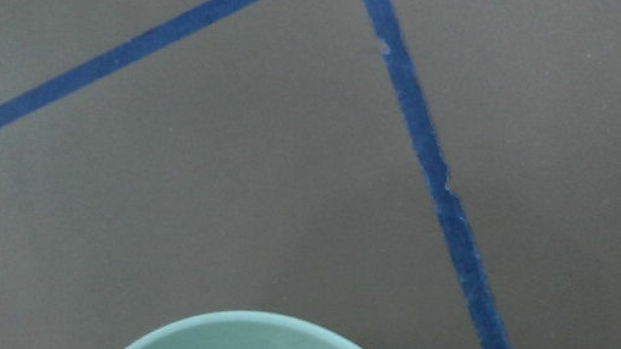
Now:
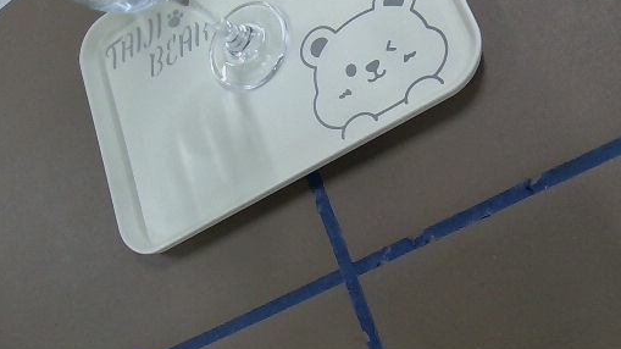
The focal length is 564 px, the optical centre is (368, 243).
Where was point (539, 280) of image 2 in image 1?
out of view
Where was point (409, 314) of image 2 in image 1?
[464, 3]
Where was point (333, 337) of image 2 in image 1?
[325, 51]
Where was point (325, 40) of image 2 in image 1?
out of view
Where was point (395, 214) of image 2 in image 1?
out of view
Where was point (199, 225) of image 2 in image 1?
out of view
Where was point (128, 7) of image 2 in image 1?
out of view
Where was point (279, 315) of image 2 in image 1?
[231, 19]
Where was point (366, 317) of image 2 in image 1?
[386, 14]
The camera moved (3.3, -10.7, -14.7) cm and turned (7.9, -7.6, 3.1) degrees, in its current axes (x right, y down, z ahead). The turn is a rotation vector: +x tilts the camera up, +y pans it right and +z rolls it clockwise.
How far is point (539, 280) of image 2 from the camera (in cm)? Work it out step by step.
Match in image 1: out of view, so can't triangulate
Estimated depth ≈ 33.2 cm
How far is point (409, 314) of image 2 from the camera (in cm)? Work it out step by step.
Match in image 1: (464, 3)
Lens distortion: small
With the camera's turn undone = (464, 3) rotated by (-7.9, 7.6, -3.1) degrees = (526, 78)
Disparity in y = 78 - 314 = -236 px
Pixels from centre = 78 - 243 = -165 px
Depth = (focal length × move down - pixels from centre × move ahead) / disparity = (564 × (-10.7) - (-165) × (-14.7)) / (-236) = (-6034.8 - 2425.5) / (-236) = -8460.3 / (-236) = 35.8 cm
